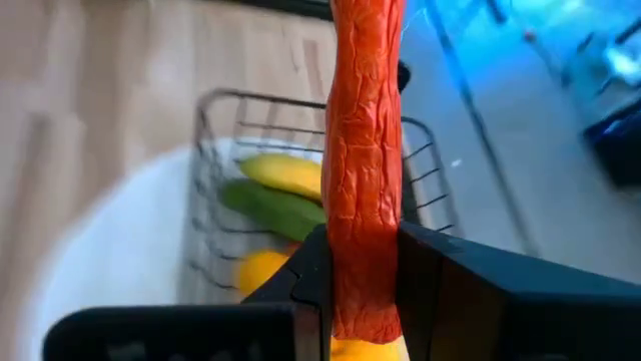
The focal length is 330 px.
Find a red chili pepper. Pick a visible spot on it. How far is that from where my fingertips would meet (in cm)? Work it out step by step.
Where the fingertips would meet: at (358, 236), depth ≈ 10.9 cm
Red chili pepper: at (366, 159), depth ≈ 8.4 cm
Ahead = object depth − fingertip depth = 8.4 − 10.9 = -2.5 cm
Right of the fingertips ≈ 0.0 cm
Down from the fingertips ≈ -2.4 cm
Total distance = √(ahead² + right² + down²) = √((-2.5)² + 0.0² + (-2.4)²) = 3.5 cm
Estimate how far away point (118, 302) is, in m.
0.288
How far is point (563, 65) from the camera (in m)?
2.400
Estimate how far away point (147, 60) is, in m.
0.407
